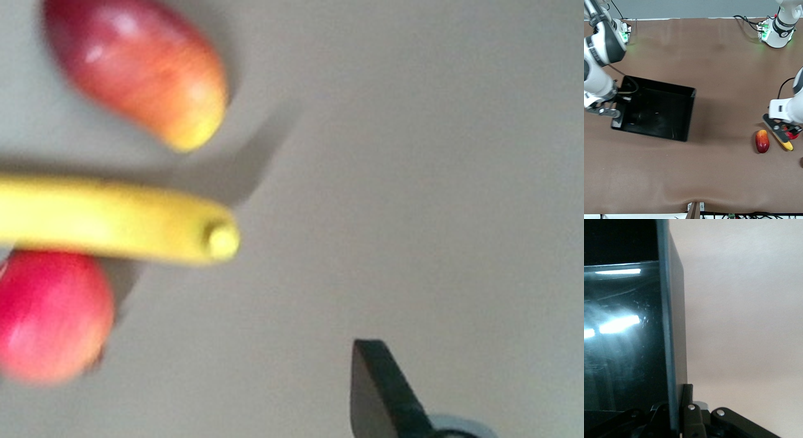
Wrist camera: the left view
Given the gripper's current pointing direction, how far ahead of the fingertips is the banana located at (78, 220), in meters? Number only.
0.208

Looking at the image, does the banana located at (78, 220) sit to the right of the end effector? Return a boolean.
False

